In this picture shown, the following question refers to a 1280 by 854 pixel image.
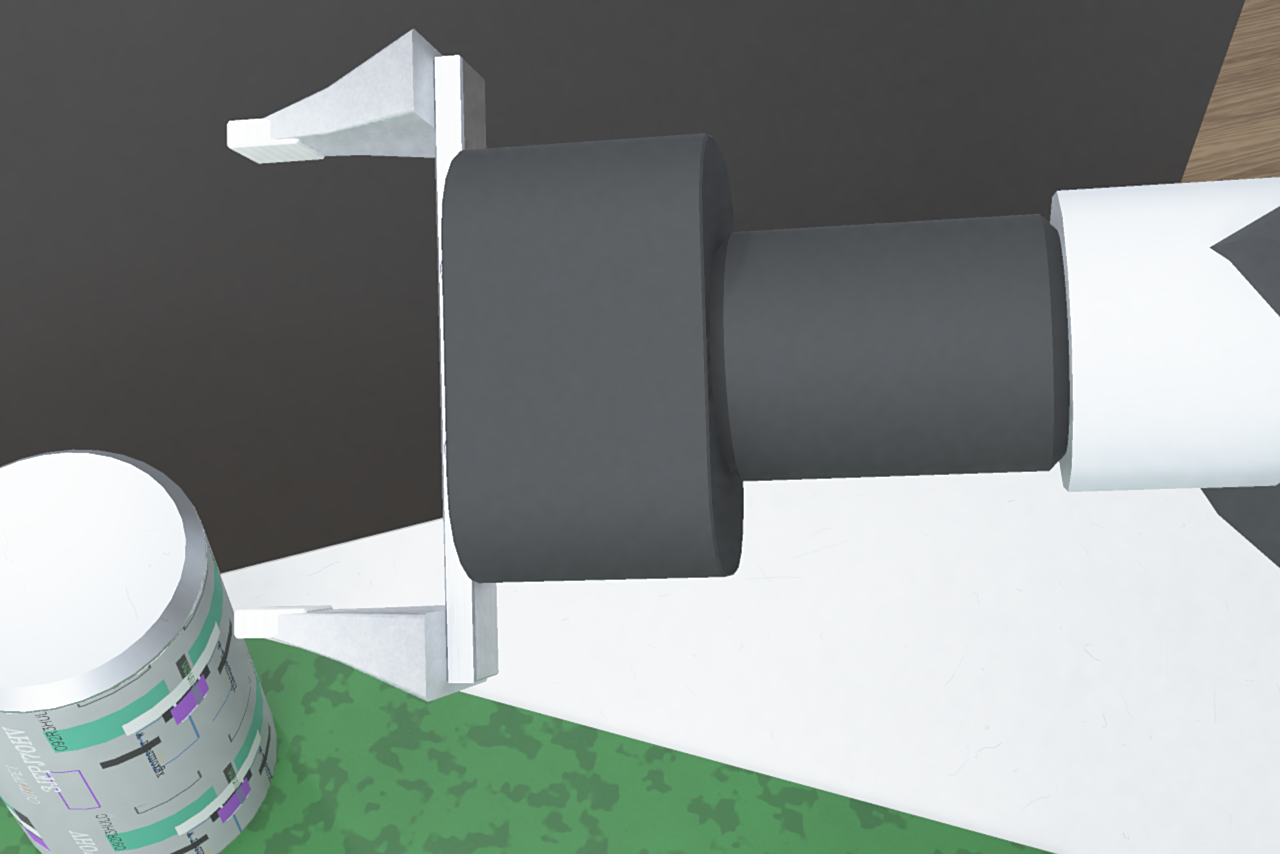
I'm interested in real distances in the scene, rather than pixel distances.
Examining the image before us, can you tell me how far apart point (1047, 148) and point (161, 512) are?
583 millimetres

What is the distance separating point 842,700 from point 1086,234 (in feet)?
0.789

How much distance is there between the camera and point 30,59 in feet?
2.122

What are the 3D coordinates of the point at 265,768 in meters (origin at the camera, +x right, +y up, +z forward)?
(-0.105, -0.096, 0.478)

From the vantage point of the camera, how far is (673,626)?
524 millimetres

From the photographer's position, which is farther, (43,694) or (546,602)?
(546,602)

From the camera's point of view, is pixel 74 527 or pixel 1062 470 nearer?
pixel 1062 470

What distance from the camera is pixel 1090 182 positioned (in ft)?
2.958

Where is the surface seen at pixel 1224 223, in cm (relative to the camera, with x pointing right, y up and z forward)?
(10.1, 3.5, 29.5)

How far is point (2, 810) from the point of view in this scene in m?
0.485

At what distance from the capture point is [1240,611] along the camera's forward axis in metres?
0.527

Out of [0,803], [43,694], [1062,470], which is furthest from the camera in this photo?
[0,803]

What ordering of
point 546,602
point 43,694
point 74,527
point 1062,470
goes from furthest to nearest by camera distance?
point 546,602
point 74,527
point 43,694
point 1062,470

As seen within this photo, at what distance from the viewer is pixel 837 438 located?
310 mm

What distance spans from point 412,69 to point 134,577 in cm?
15.2

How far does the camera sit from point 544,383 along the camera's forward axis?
310 millimetres

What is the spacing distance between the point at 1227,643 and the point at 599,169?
0.301 m

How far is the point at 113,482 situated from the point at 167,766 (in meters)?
0.073

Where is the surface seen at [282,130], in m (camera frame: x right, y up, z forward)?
(-0.072, 0.059, 0.341)

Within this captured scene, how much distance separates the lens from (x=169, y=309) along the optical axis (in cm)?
77.0

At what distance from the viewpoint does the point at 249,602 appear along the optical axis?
0.529m

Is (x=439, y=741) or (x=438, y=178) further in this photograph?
(x=439, y=741)
